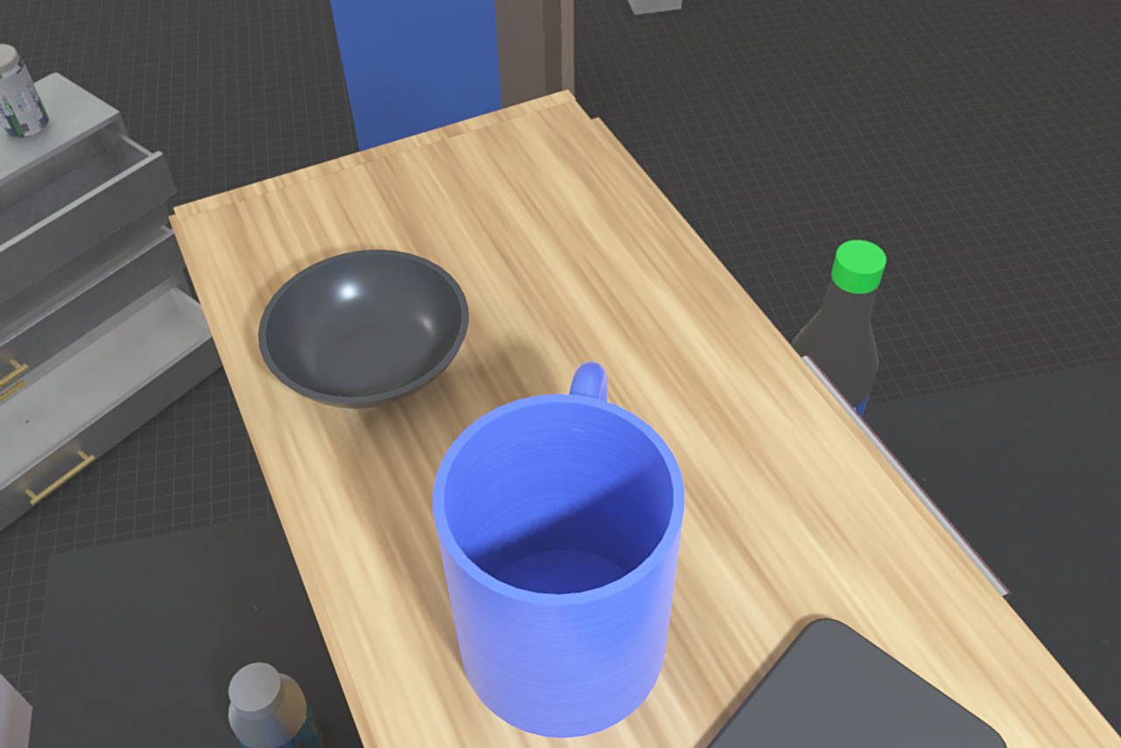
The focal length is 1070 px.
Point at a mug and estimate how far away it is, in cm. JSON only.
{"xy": [560, 533], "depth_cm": 36.8}
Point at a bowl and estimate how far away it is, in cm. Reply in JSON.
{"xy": [363, 328], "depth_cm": 44.6}
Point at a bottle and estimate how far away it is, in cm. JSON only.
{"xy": [271, 710], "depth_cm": 62.5}
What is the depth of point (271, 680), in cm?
62.8
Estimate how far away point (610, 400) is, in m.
0.42
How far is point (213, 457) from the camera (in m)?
2.02
